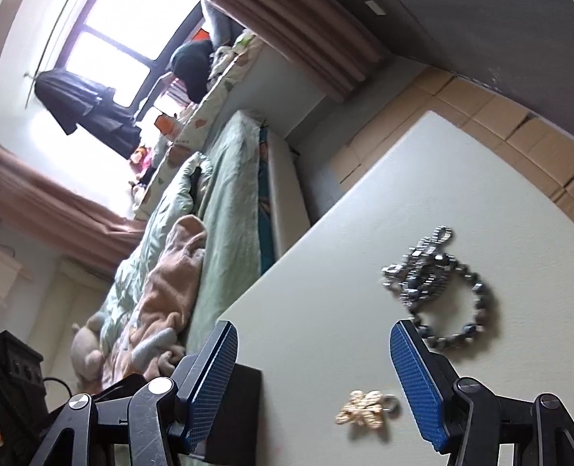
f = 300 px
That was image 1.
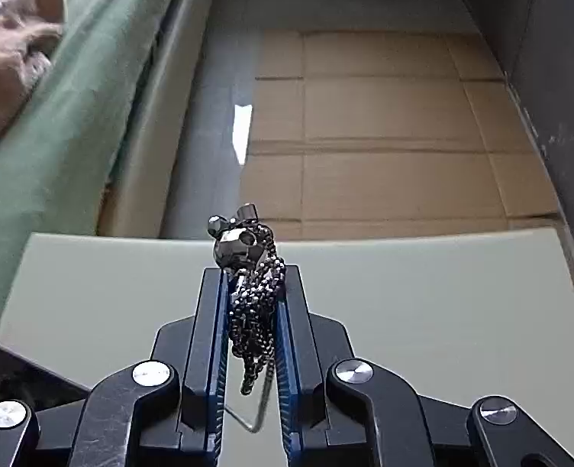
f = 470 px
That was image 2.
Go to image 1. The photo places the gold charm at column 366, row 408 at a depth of 18 cm.
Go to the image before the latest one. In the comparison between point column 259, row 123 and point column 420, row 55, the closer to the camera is point column 420, row 55.
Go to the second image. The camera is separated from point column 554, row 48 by 85 cm.
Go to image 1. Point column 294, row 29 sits 127 cm from the camera.
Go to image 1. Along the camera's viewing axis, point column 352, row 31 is 130 cm out.
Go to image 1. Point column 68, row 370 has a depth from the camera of 158 cm.
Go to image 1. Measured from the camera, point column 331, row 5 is 122 cm away.
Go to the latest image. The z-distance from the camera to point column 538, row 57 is 93 cm.
